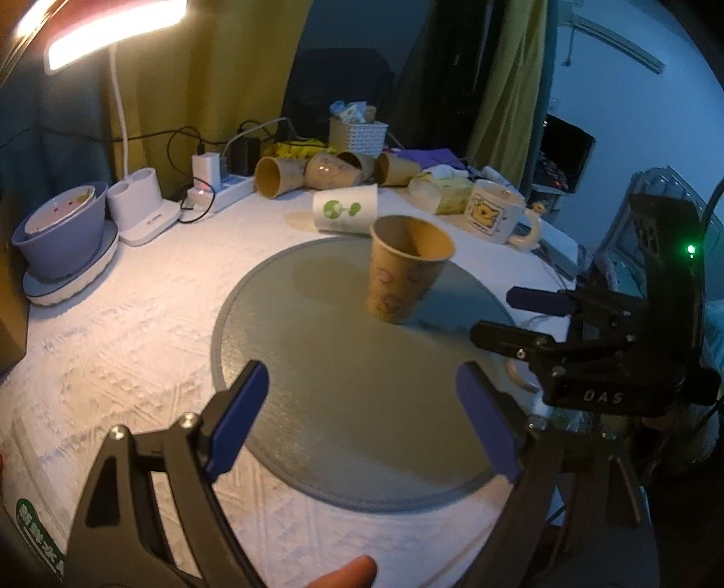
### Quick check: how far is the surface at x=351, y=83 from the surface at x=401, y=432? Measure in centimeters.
91.0

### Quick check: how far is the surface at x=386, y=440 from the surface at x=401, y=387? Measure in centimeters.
4.7

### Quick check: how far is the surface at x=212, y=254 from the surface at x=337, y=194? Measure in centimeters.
17.3

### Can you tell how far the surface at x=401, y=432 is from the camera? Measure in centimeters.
18.1

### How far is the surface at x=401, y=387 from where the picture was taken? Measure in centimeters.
20.9

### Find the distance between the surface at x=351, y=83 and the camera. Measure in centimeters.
68.7

